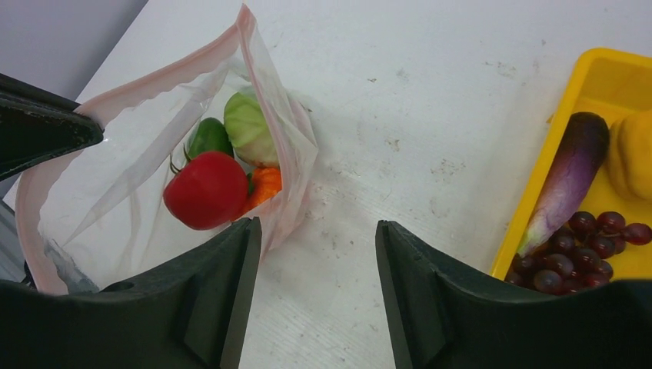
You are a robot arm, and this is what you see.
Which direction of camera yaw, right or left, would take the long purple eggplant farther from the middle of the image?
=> Left
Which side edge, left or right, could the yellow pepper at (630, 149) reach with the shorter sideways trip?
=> Right
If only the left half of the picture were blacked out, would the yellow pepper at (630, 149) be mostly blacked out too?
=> No
